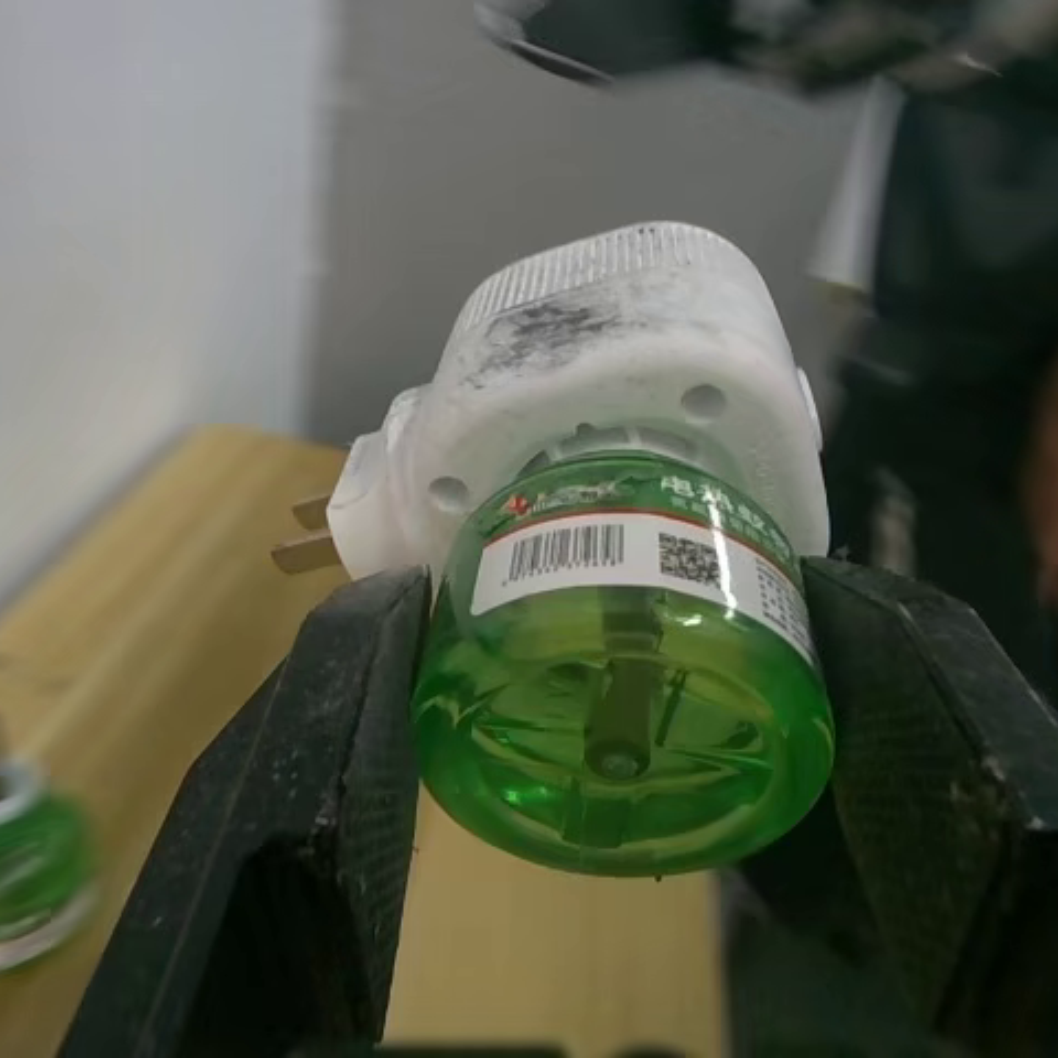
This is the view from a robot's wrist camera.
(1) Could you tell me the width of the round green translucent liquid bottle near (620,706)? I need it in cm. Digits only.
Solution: 3.8
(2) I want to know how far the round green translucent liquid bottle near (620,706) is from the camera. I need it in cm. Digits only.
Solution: 8.3
